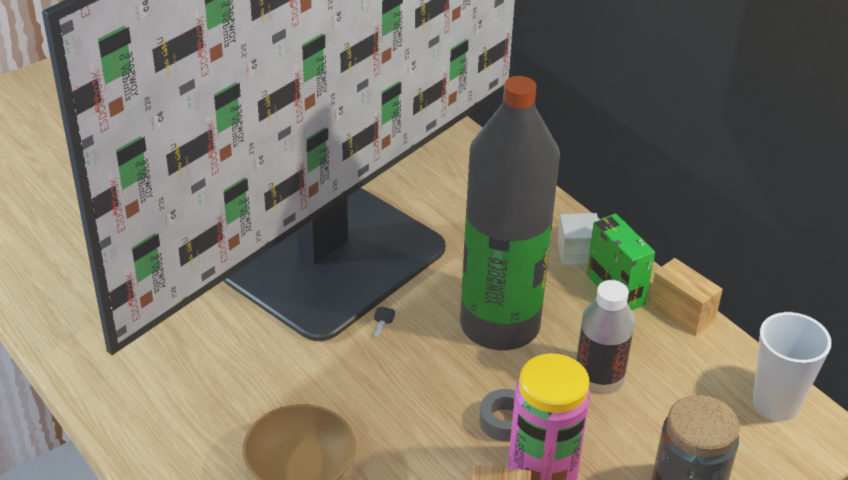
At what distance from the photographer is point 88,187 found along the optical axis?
116.4cm

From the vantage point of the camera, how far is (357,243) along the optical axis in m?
1.540

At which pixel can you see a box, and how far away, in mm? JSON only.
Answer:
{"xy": [620, 258], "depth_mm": 1444}

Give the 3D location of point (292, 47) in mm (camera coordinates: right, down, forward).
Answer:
(-126, -184, 1289)

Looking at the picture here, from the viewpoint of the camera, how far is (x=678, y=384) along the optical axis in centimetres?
140.1

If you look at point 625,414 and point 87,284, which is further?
point 87,284

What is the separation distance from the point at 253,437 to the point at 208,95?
334 mm

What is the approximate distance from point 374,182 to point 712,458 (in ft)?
1.949

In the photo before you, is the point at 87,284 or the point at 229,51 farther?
the point at 87,284

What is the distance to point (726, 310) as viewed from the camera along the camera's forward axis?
6.469 ft

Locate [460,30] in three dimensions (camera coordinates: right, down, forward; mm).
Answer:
(41, -233, 1502)

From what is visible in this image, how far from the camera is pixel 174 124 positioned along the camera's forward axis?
1211mm

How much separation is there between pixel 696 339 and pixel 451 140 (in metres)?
0.432

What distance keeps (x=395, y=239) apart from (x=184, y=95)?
40.9 centimetres

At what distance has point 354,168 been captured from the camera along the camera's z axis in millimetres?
1466

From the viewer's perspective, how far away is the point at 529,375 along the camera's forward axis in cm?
122.0

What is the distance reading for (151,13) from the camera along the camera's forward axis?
1.126 m

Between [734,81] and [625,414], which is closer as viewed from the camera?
[625,414]
